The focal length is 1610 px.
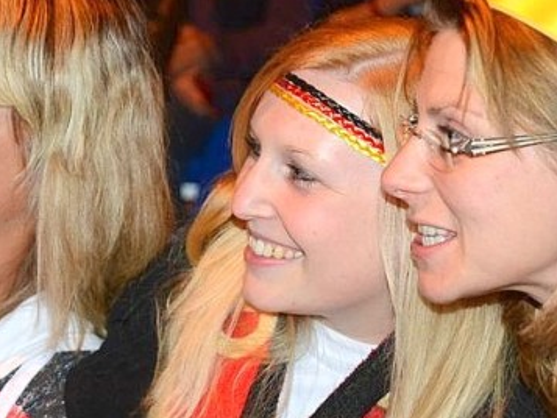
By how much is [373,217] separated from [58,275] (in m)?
0.50

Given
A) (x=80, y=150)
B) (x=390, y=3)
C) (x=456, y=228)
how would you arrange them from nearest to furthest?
(x=456, y=228) → (x=80, y=150) → (x=390, y=3)

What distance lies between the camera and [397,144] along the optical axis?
216 centimetres

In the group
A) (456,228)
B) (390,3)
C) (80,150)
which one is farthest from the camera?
(390,3)

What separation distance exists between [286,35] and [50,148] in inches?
111

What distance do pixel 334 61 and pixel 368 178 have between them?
6.9 inches

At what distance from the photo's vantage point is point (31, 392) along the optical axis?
2276 millimetres

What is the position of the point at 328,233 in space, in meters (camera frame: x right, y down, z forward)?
(0.07, 0.03, 2.15)

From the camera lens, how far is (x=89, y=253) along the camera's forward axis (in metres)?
2.39

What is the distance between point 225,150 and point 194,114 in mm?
858

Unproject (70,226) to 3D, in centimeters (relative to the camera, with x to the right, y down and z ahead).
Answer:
(-31, 3, 238)

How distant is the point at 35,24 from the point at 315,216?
51cm

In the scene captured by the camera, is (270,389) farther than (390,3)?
No

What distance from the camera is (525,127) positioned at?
73.1 inches

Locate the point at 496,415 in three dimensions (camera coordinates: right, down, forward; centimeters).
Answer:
(28, 27, 208)

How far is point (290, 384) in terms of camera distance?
7.43 feet

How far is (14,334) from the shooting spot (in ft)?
7.65

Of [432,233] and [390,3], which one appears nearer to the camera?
[432,233]

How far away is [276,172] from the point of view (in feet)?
7.18

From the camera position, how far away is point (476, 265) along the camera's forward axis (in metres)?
1.90

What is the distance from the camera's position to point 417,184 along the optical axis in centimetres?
195

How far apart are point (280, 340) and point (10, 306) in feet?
1.36

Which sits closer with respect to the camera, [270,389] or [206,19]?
[270,389]
